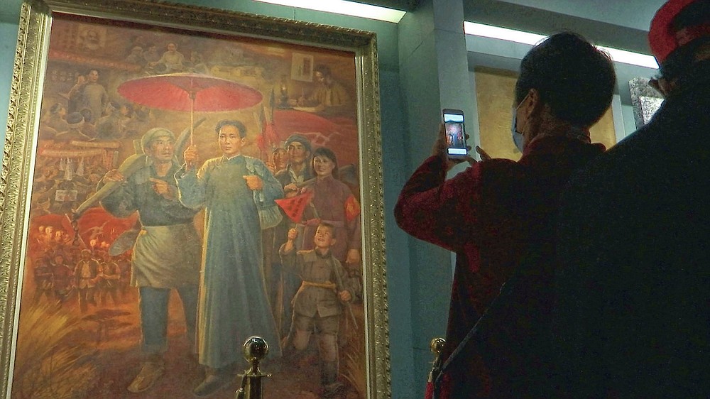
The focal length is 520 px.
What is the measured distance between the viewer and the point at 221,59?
8.70 ft

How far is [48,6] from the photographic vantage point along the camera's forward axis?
95.7 inches

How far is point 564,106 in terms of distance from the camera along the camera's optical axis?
1.24 m

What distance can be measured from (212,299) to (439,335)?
1108 millimetres

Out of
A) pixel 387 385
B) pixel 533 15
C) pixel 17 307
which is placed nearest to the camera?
pixel 17 307

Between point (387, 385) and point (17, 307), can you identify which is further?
point (387, 385)

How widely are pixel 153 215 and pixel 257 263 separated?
1.72ft

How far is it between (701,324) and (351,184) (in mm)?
2114

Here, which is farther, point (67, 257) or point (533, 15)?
point (533, 15)

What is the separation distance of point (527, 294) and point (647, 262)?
1.10 ft

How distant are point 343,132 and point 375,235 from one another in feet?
1.91

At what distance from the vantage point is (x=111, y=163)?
93.5 inches

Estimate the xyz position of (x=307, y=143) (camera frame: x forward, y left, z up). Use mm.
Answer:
(2713, 247, 292)

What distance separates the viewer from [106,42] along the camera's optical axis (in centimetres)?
249

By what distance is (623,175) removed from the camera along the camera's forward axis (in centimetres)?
79

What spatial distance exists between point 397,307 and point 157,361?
122 centimetres

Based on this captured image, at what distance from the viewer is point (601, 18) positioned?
10.7 ft

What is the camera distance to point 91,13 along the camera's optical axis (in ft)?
8.14

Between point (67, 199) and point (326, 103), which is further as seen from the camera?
point (326, 103)

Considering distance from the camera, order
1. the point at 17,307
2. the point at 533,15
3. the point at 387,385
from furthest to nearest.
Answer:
the point at 533,15, the point at 387,385, the point at 17,307

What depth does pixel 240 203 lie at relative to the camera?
253cm

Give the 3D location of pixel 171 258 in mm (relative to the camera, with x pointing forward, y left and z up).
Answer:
(2369, 839, -271)

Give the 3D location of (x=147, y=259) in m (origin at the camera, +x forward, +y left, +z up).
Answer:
(2.34, 0.94, -0.27)
